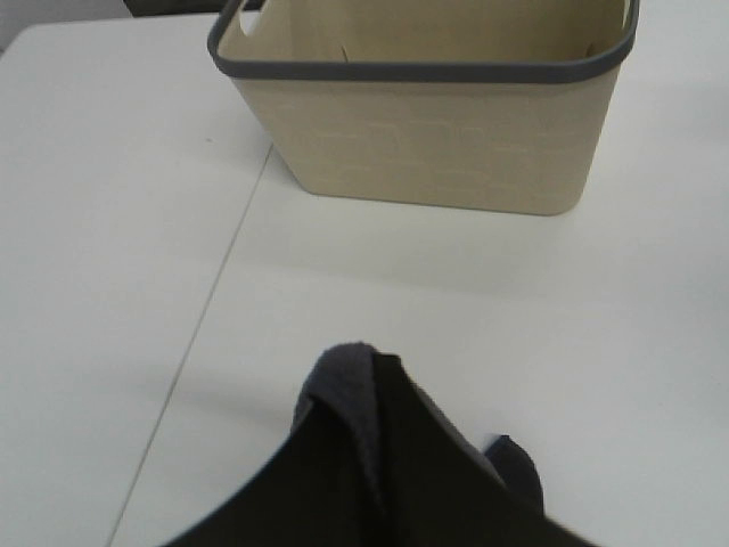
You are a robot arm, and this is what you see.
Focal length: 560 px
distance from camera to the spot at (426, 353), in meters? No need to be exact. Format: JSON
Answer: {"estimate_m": 0.52}
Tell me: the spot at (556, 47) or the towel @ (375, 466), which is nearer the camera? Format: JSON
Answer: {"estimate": "towel @ (375, 466)"}
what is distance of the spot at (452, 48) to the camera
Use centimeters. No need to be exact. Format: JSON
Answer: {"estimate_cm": 67}
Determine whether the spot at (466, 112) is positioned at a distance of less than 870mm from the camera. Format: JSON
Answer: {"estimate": true}
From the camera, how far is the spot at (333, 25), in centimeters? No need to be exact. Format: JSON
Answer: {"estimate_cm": 69}
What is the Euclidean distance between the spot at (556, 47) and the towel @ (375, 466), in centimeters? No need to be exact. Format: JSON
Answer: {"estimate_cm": 59}
